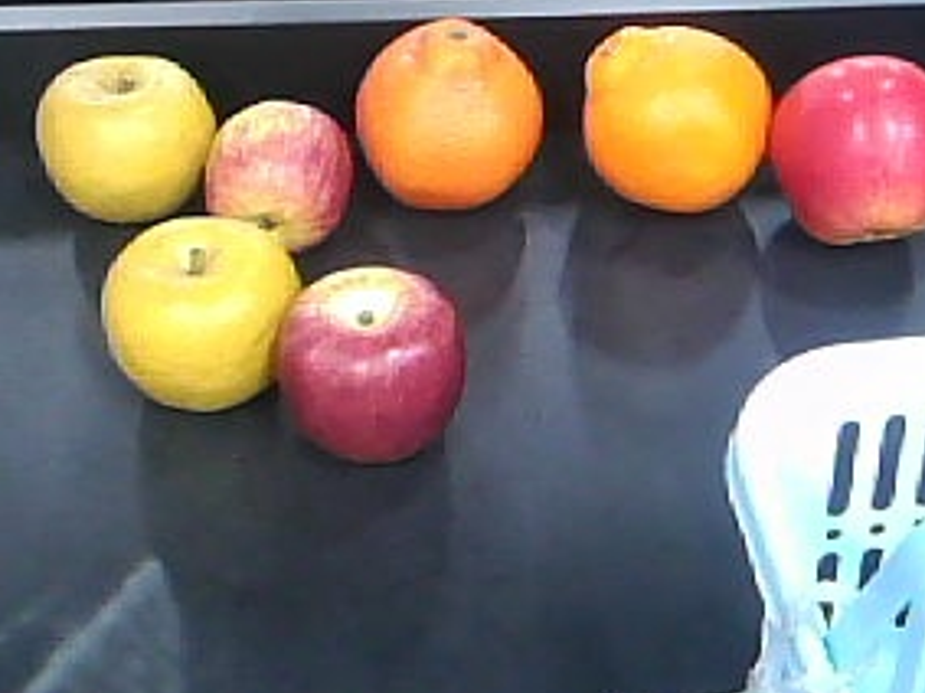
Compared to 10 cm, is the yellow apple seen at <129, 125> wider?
No

